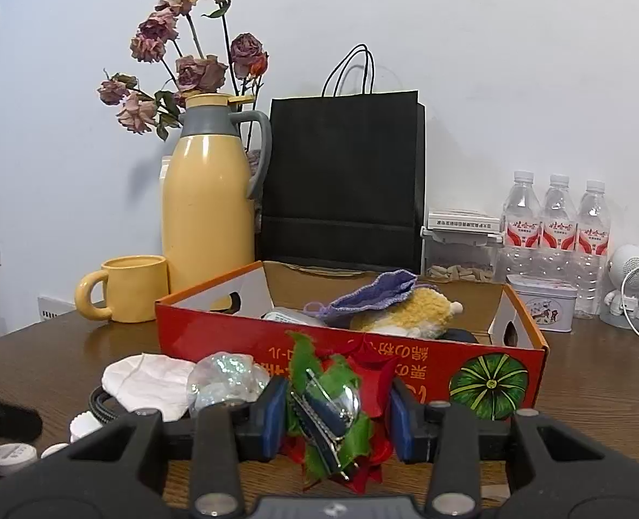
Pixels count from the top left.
How far from the camera would you say the surface at (478, 81) is in m?
About 0.607 m.
What's the distance to the surface at (229, 76) from the camera position in m?
About 0.648 m.
Estimate the distance from the camera to the surface at (596, 425). I need it in m.
About 0.256 m.
What depth would a depth sensor at the camera report for the surface at (192, 172) in m?
About 0.529 m.
